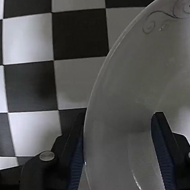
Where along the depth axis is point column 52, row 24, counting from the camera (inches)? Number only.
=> 7.0
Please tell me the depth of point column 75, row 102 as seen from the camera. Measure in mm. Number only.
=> 185
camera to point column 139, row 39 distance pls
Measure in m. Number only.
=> 0.102
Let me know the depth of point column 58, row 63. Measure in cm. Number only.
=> 18.1
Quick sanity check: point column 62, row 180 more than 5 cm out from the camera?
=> yes
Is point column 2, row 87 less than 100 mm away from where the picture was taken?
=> no
